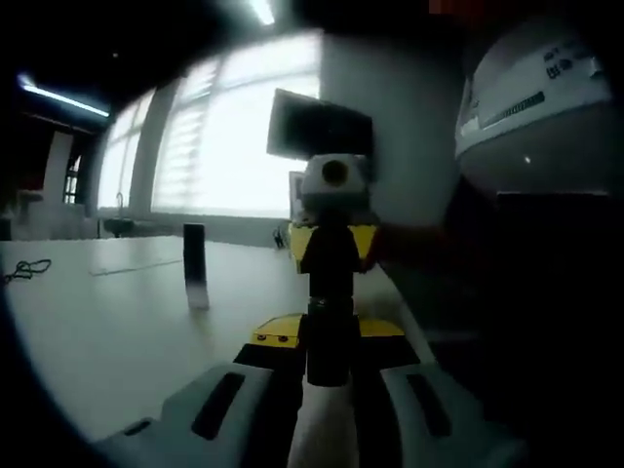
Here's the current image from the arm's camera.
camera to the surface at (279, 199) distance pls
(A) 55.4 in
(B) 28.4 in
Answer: A
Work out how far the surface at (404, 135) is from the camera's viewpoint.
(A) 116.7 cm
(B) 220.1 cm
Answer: A
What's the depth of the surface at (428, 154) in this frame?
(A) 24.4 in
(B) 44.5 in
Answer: B
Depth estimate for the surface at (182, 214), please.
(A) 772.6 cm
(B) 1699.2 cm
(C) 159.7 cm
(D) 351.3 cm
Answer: C
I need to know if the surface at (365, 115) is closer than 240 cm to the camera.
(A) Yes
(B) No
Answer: A
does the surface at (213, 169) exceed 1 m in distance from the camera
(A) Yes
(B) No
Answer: A
